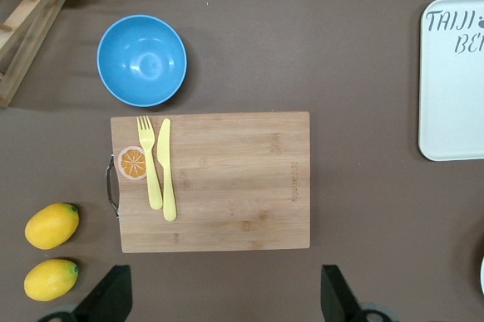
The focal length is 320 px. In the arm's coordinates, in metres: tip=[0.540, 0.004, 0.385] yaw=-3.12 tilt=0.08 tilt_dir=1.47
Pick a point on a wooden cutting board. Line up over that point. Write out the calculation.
Wooden cutting board: at (241, 163)
Going straight down, the gripper lands at: (243, 150)
Offset right in the image ~ -0.003 m
Offset up in the image ~ -0.023 m
Image right, in the arm's axes = (cos(yaw), sin(yaw)) = (cos(-3.12), sin(-3.12)) = (-1.000, -0.022)
Image up, in the arm's axes = (-sin(yaw), cos(yaw)) = (0.022, -1.000)
Move = offset right * image right + offset up * image up = -0.003 * (-1.000, -0.022) + (-0.023) * (0.022, -1.000) = (0.002, 0.023) m
Goal = tip + move = (0.540, 0.004) + (0.002, 0.023) = (0.542, 0.027) m
Distance to move = sqrt(0.002**2 + 0.023**2) = 0.023 m
Lined up before the move (within 0.02 m)? 0.023 >= 0.02, so no
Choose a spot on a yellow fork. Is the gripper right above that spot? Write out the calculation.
Yellow fork: at (147, 139)
Going straight down, the gripper lands at: (243, 150)
Offset right in the image ~ -0.158 m
Offset up in the image ~ 0.022 m
Image right, in the arm's axes = (cos(yaw), sin(yaw)) = (cos(-3.12), sin(-3.12)) = (-1.000, -0.022)
Image up, in the arm's axes = (-sin(yaw), cos(yaw)) = (0.022, -1.000)
Move = offset right * image right + offset up * image up = -0.158 * (-1.000, -0.022) + 0.022 * (0.022, -1.000) = (0.158, -0.019) m
Goal = tip + move = (0.540, 0.004) + (0.158, -0.019) = (0.698, -0.015) m
Distance to move = sqrt(0.158**2 + (-0.019)**2) = 0.159 m
Lined up (within 0.02 m)? 0.159 >= 0.02, so no
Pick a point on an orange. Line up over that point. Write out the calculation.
Orange: at (130, 159)
Going straight down, the gripper lands at: (243, 150)
Offset right in the image ~ -0.188 m
Offset up in the image ~ -0.012 m
Image right, in the arm's axes = (cos(yaw), sin(yaw)) = (cos(-3.12), sin(-3.12)) = (-1.000, -0.022)
Image up, in the arm's axes = (-sin(yaw), cos(yaw)) = (0.022, -1.000)
Move = offset right * image right + offset up * image up = -0.188 * (-1.000, -0.022) + (-0.012) * (0.022, -1.000) = (0.188, 0.016) m
Goal = tip + move = (0.540, 0.004) + (0.188, 0.016) = (0.728, 0.020) m
Distance to move = sqrt(0.188**2 + 0.016**2) = 0.189 m
Lined up before the move (within 0.02 m)? 0.189 >= 0.02, so no
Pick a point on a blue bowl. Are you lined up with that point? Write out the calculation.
Blue bowl: at (141, 59)
Going straight down, the gripper lands at: (243, 150)
Offset right in the image ~ -0.162 m
Offset up in the image ~ 0.152 m
Image right, in the arm's axes = (cos(yaw), sin(yaw)) = (cos(-3.12), sin(-3.12)) = (-1.000, -0.022)
Image up, in the arm's axes = (-sin(yaw), cos(yaw)) = (0.022, -1.000)
Move = offset right * image right + offset up * image up = -0.162 * (-1.000, -0.022) + 0.152 * (0.022, -1.000) = (0.165, -0.148) m
Goal = tip + move = (0.540, 0.004) + (0.165, -0.148) = (0.705, -0.144) m
Distance to move = sqrt(0.165**2 + (-0.148)**2) = 0.222 m
Lined up (within 0.02 m)? 0.222 >= 0.02, so no
